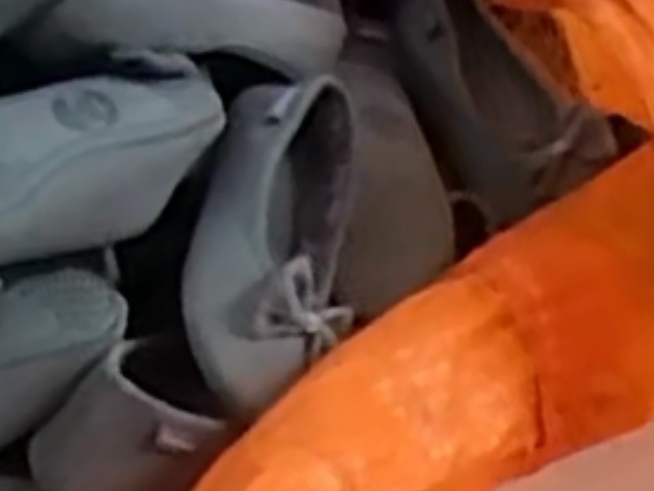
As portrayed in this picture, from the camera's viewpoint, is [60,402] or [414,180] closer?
[60,402]

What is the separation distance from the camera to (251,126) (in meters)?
0.869

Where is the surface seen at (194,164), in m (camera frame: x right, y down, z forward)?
(-0.075, -0.046, 0.844)

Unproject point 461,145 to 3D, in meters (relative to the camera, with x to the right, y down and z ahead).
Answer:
(0.094, -0.071, 1.071)

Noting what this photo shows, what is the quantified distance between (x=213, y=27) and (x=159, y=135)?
90mm

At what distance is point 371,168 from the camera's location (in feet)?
3.014

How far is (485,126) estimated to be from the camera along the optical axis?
3.480ft

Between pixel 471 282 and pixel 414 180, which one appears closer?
pixel 471 282

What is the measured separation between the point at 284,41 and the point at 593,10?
0.592ft

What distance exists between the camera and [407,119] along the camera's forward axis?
1.013m

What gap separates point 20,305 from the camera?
2.612 feet

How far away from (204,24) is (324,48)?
0.362 ft

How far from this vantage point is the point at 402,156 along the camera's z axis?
0.966m

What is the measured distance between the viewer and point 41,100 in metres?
0.801

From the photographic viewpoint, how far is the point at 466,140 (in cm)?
107.0

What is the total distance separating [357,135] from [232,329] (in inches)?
7.67

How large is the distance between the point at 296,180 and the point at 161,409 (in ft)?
0.651

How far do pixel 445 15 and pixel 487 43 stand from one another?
3.6 cm

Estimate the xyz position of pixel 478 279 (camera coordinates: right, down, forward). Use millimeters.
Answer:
(82, 19, 830)

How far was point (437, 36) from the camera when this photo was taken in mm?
1050
